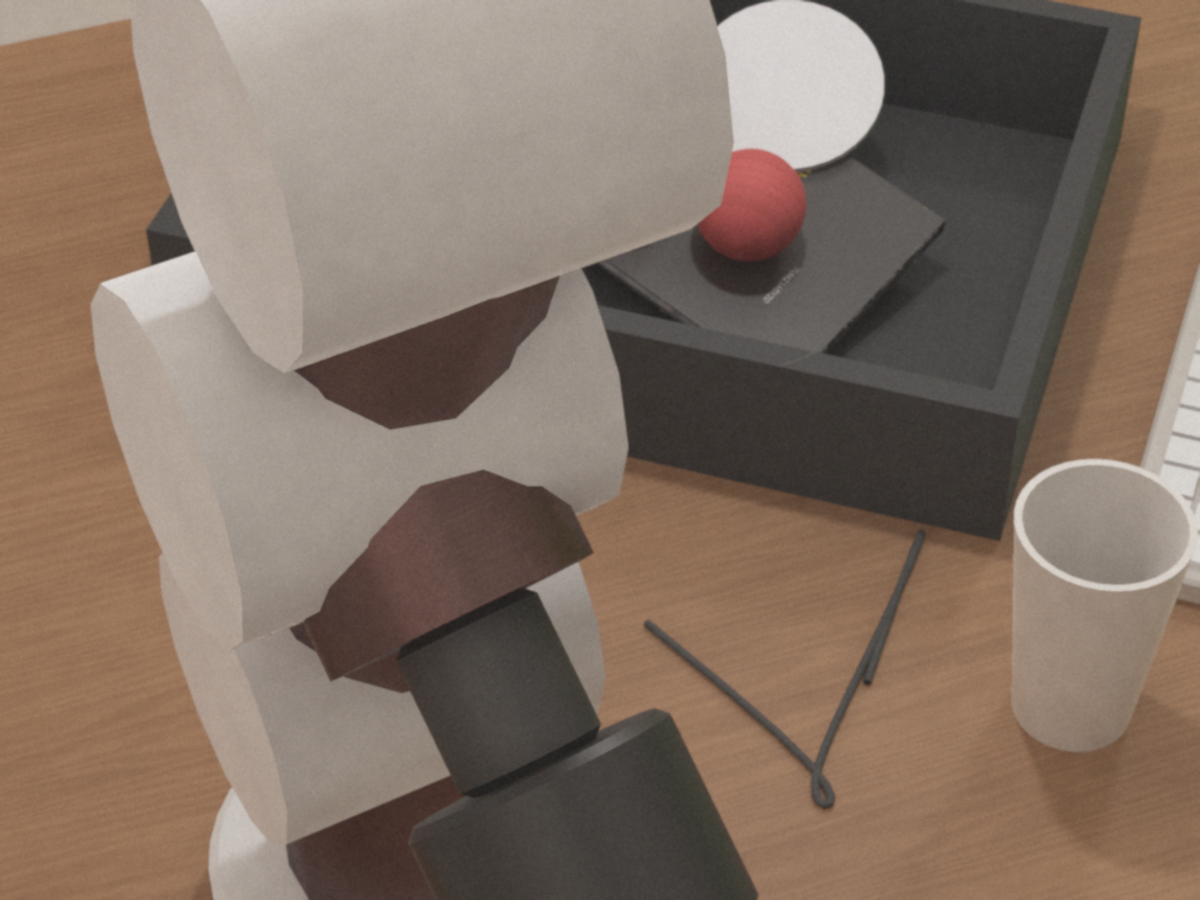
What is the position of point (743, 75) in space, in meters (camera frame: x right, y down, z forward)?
(0.070, -0.182, 1.293)

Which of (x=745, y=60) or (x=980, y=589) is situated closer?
(x=980, y=589)

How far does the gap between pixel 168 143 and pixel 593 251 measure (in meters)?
0.118

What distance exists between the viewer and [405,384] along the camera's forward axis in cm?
70.6

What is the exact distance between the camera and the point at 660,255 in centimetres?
125.2

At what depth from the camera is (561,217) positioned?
2.166ft

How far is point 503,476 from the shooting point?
739mm

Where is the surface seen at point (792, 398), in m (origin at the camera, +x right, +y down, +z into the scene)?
(0.083, -0.022, 1.146)

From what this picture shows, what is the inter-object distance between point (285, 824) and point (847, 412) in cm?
36.3

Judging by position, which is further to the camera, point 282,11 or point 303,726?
point 303,726

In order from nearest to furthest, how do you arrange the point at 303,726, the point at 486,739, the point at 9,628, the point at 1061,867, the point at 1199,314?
the point at 486,739 → the point at 303,726 → the point at 1061,867 → the point at 9,628 → the point at 1199,314

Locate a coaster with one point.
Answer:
[800, 82]

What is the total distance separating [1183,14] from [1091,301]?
0.248m

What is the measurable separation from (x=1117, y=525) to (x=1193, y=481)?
0.393 feet

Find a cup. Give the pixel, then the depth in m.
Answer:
(1085, 624), 1.016 m

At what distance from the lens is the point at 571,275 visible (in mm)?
739

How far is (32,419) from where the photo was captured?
1221 millimetres

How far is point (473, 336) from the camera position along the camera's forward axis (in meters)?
0.701

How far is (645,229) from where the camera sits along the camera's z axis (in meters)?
0.683
